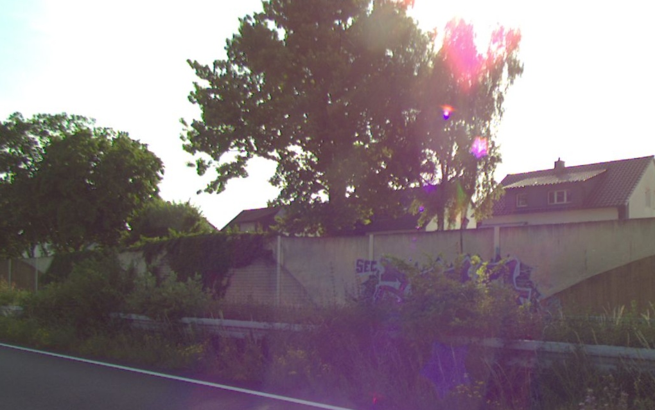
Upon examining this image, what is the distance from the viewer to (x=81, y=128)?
6366 cm

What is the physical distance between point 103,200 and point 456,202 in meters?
31.4

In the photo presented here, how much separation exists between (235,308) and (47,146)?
53.5 meters

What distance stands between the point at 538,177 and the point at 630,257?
30.6 meters

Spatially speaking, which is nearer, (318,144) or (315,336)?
(315,336)

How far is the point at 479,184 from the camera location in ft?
94.7

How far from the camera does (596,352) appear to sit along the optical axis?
619 cm

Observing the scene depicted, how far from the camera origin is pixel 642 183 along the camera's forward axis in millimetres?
41004

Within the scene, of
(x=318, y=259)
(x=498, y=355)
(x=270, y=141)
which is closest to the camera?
(x=498, y=355)

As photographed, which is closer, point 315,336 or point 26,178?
point 315,336

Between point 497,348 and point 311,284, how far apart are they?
21526 millimetres

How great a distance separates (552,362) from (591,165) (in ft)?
139

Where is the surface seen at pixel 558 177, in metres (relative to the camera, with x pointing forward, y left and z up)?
(45.94, -17.00, 2.04)

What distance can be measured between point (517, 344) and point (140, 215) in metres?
42.9

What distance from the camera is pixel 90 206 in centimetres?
5106

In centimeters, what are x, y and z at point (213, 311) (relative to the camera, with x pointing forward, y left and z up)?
(1187, 205, -190)

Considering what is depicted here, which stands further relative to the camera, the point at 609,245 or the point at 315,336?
the point at 609,245

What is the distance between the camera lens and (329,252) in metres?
27.7

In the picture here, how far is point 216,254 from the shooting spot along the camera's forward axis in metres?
33.6

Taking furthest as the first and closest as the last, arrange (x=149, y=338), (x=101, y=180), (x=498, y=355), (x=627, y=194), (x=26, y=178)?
1. (x=26, y=178)
2. (x=101, y=180)
3. (x=627, y=194)
4. (x=149, y=338)
5. (x=498, y=355)

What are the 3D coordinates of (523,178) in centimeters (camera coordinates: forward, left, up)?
(4886, -1523, 203)

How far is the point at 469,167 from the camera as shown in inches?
1169

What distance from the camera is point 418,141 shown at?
29.8m
